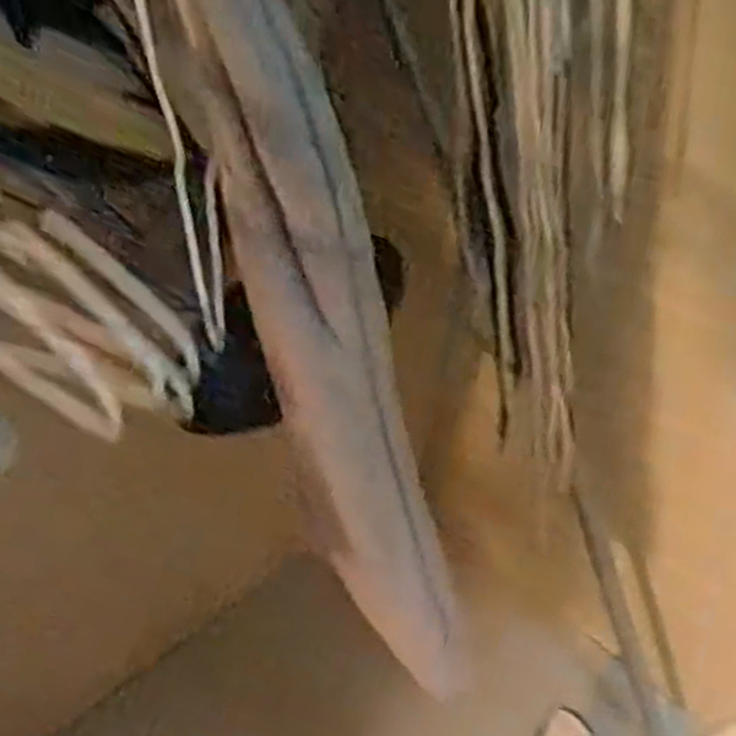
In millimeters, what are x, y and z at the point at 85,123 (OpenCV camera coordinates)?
(-205, -177, 811)

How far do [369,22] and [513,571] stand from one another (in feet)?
2.434

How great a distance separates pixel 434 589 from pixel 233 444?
0.258 m

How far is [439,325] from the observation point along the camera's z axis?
1148 mm

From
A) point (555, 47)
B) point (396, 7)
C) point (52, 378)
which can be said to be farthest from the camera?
point (396, 7)

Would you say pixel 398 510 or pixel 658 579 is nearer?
pixel 398 510

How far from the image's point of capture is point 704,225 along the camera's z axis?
861 millimetres

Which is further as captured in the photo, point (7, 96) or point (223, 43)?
point (7, 96)

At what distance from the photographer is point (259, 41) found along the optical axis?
496 mm

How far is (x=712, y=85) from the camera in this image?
77.5 cm

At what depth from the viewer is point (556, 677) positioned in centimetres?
142.1

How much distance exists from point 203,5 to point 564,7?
0.918ft

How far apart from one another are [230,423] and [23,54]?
313mm

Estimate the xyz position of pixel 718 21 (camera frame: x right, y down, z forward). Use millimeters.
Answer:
(266, -259, 743)

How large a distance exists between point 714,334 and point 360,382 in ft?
1.592

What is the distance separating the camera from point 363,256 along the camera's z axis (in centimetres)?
56.9

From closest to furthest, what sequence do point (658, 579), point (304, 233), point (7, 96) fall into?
point (304, 233) → point (7, 96) → point (658, 579)

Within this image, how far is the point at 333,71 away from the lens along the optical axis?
977 mm

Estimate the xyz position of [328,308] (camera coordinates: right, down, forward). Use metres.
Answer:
(-0.020, -0.032, 0.574)

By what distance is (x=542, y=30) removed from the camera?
25.13 inches

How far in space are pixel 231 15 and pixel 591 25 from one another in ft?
0.960

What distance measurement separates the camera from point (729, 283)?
89.0 cm

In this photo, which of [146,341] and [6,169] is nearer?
[146,341]
